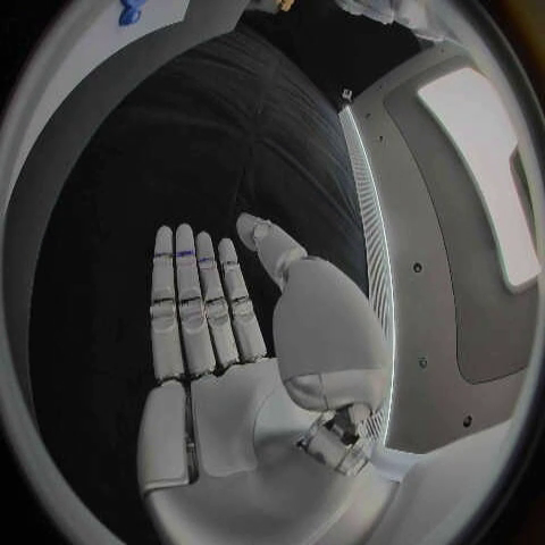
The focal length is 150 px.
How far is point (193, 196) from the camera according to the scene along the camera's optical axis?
1.715 ft

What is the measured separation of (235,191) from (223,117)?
1.387ft

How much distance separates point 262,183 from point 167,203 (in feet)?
1.596

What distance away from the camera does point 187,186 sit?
51.5 cm

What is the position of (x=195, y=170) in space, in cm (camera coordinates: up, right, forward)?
(33.6, -29.8, 54.3)

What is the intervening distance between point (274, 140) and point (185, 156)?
25.27 inches

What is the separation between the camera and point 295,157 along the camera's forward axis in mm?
1023

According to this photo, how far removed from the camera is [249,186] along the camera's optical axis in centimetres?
70.0

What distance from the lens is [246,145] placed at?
29.33 inches

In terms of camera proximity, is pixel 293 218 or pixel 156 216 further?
pixel 293 218

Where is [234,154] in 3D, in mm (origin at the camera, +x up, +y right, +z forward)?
(473, -168, 679)

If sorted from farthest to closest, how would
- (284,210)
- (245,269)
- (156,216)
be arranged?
(284,210), (245,269), (156,216)

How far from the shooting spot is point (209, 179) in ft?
1.888

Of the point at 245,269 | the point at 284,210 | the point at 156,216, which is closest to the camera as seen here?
the point at 156,216

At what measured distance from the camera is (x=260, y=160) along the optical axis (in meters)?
0.785

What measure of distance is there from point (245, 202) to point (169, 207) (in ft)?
1.090

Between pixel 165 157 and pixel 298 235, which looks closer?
pixel 165 157

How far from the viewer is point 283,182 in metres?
0.869

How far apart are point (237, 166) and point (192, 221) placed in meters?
0.348

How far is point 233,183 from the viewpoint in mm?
646

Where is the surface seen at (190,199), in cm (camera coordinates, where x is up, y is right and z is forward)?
(22.1, -29.5, 51.4)

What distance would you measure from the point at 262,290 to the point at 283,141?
35.64 inches

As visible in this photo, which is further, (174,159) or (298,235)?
(298,235)
